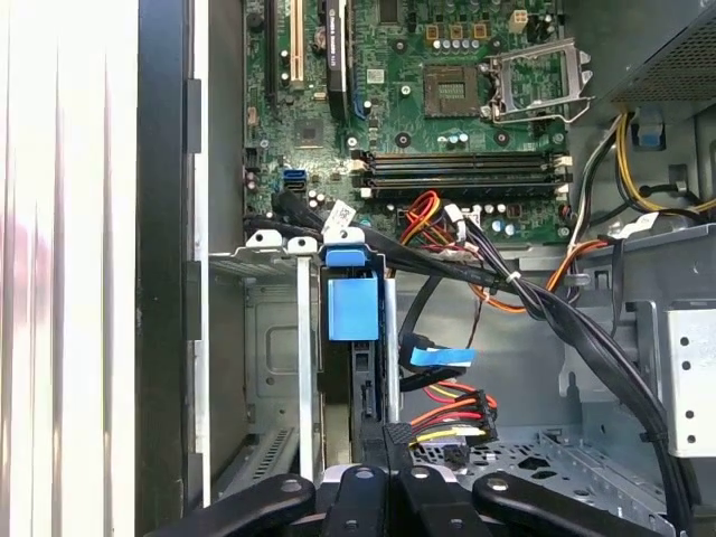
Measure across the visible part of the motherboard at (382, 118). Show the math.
Real size ≈ 24.2 cm
Endpoints: (247, 116), (565, 122)
Apparent size = √((565 - 247)² + (122 - 116)²) = 318 px
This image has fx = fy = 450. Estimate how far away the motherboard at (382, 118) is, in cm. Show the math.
Distance from the camera = focal length · real size / apparent size = 450 · 24.2 / 318 = 34.2 cm
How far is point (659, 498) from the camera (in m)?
0.227
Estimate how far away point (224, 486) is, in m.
0.220
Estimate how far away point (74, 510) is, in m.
0.338
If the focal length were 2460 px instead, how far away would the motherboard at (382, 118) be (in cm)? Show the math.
Distance from the camera = focal length · real size / apparent size = 2460 · 24.2 / 318 = 187.2 cm
